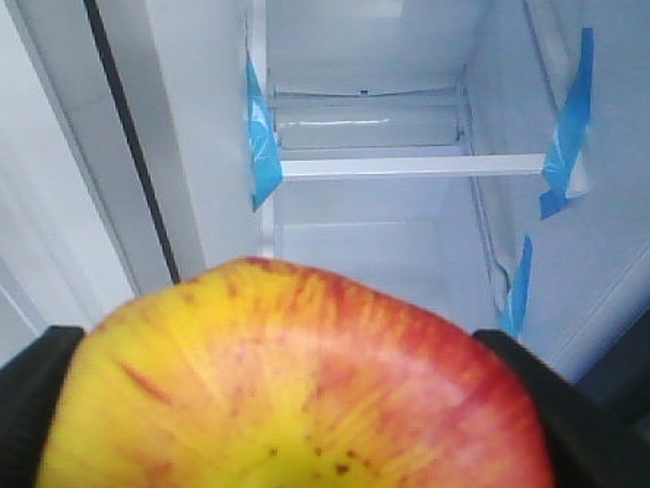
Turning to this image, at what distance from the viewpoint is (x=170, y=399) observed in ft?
0.27

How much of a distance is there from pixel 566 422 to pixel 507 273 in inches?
32.31

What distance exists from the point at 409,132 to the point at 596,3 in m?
0.46

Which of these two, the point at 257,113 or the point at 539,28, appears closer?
the point at 257,113

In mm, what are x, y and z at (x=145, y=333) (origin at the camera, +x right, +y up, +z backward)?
(-22, -11, -89)

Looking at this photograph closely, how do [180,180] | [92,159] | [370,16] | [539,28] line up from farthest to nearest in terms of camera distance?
[370,16] → [539,28] → [180,180] → [92,159]

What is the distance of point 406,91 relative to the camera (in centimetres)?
108.3

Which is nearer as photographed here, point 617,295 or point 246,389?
point 246,389

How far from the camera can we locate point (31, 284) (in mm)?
264

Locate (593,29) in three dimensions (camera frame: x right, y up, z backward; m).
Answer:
(0.230, 0.185, -0.630)

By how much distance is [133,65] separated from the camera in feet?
0.96

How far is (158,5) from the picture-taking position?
0.31 m

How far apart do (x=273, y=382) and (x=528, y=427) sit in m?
0.03

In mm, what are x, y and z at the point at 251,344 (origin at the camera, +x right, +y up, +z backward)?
(-9, -12, -87)

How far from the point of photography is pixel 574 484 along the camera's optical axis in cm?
8.4

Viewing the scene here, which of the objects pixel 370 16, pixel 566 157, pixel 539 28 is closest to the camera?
pixel 566 157

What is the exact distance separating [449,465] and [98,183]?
235 millimetres

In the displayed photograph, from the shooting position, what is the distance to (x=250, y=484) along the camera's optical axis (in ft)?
0.27

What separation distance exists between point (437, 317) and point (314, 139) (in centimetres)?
97.0

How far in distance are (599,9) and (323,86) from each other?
517 millimetres

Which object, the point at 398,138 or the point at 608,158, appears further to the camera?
the point at 398,138

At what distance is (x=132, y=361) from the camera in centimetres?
8.7

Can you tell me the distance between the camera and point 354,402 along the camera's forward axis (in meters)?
0.09
